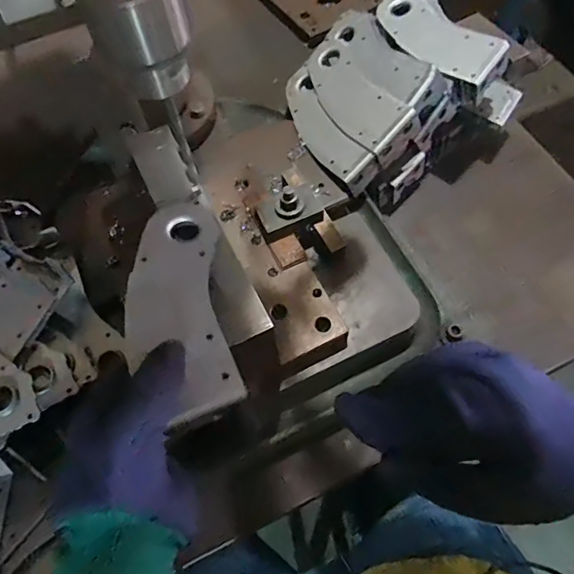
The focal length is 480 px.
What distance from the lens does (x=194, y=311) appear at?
0.319 meters

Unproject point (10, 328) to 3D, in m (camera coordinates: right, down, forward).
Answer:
(-0.247, 0.037, 0.427)

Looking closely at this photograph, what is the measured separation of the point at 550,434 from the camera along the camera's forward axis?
0.267 metres

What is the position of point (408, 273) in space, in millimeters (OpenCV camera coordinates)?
(129, -14, 508)

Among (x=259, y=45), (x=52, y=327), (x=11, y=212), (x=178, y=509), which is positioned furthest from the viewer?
(x=259, y=45)

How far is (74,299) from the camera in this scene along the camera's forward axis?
1.547 feet

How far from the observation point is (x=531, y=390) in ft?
0.922

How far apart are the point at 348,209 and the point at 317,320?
166mm

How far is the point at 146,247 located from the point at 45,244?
18.7cm

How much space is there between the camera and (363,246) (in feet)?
1.622

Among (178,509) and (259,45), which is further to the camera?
(259,45)

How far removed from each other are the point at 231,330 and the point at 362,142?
0.298 metres

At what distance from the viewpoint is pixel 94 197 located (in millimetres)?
543

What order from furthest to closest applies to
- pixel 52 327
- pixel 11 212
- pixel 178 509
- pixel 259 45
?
1. pixel 259 45
2. pixel 11 212
3. pixel 52 327
4. pixel 178 509

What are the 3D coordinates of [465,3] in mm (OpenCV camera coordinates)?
(537, -855, 1444)

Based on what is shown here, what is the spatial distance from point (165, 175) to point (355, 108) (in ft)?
0.823

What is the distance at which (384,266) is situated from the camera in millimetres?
482

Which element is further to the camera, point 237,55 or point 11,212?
point 237,55

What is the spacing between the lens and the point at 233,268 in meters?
0.352

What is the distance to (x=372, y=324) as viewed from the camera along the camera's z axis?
0.457 meters

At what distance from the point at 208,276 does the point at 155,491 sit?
0.146 meters

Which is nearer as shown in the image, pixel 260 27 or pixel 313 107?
pixel 313 107

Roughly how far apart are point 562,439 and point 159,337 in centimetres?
24.3
